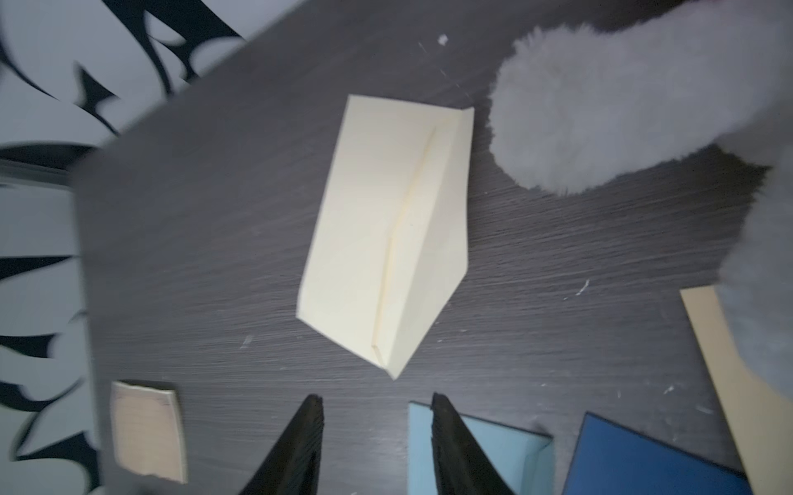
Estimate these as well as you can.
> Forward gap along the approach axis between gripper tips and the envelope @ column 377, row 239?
Still 176 mm.
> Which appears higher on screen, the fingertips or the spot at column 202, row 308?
The spot at column 202, row 308 is higher in the image.
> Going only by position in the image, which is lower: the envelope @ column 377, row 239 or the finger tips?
In the image, the finger tips appear lower than the envelope @ column 377, row 239.
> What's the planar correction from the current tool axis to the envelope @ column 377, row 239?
It's 7 mm to the left and 21 mm down in the gripper's frame.
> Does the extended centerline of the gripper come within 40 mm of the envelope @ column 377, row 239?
Yes.
